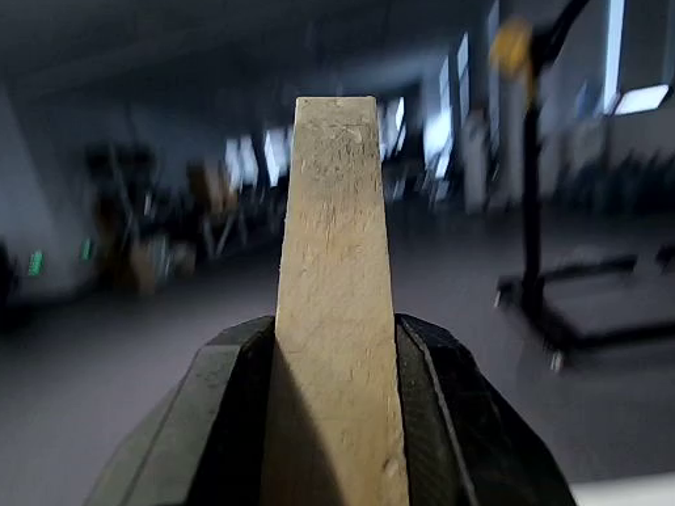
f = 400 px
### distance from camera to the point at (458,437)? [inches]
2.2 inches

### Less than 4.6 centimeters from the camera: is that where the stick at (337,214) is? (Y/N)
N

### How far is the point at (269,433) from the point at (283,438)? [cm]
0.3 centimeters

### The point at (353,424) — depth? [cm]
7.6 centimeters

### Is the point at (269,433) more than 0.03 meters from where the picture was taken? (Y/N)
Y

